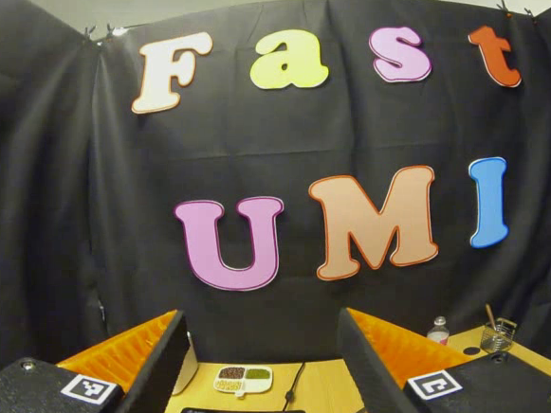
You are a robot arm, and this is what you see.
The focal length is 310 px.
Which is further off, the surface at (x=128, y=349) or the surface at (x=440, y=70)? The surface at (x=440, y=70).
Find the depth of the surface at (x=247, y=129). 77.2 cm.
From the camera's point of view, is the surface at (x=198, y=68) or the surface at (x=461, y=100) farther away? The surface at (x=198, y=68).
